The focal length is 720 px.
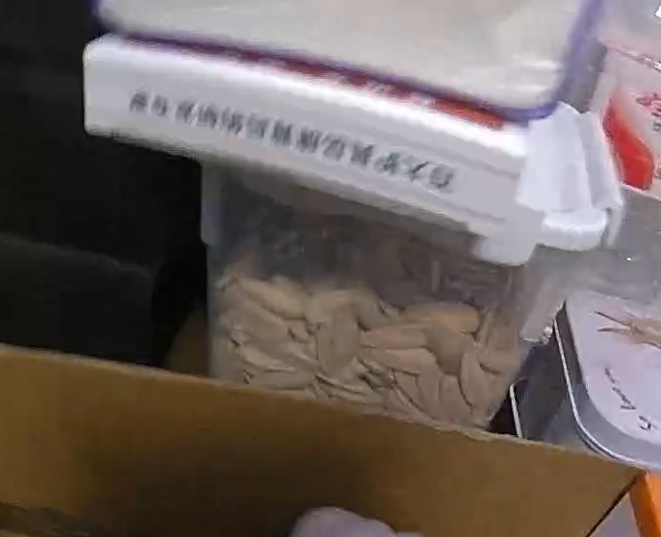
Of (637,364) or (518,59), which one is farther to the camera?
(637,364)

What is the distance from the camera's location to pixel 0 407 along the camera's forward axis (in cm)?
17.8

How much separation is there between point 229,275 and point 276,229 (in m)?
0.025

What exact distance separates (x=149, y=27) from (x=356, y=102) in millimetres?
44

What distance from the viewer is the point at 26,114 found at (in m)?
0.195

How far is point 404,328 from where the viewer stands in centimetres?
20.3

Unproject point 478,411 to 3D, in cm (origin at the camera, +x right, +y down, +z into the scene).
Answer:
(4.4, 4.1, 20.7)

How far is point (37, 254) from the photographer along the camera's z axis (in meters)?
0.220

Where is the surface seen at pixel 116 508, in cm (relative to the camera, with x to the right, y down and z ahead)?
(-6.2, 6.9, 19.4)

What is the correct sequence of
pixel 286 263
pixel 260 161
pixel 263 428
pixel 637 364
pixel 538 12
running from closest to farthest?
pixel 538 12, pixel 260 161, pixel 263 428, pixel 286 263, pixel 637 364

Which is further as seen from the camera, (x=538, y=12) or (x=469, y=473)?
(x=469, y=473)

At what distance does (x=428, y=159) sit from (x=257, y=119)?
0.113ft

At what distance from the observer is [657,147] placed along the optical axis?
23.7 centimetres

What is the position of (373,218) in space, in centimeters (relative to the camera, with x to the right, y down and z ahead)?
(1.0, -1.2, 17.2)

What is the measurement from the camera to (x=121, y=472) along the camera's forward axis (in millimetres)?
186

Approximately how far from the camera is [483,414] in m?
0.208

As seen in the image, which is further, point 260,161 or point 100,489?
point 100,489

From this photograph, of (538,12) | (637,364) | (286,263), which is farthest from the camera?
(637,364)

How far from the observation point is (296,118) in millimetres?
141

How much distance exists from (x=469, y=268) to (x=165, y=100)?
92 millimetres

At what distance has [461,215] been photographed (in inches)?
5.60

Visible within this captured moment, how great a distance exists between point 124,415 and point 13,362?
0.032 meters
